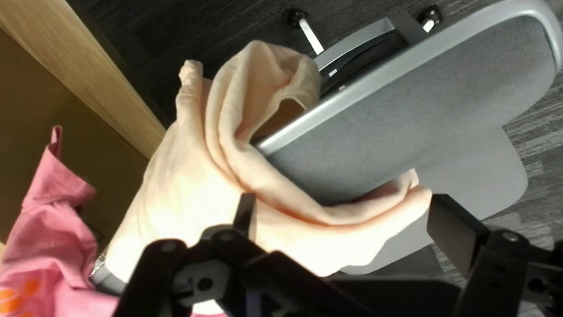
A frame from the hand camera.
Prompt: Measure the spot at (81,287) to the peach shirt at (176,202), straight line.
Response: 11.8 cm

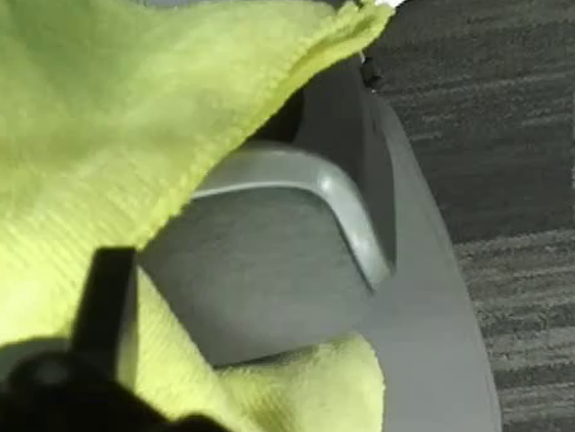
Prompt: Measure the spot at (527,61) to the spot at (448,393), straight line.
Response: 62.7 cm

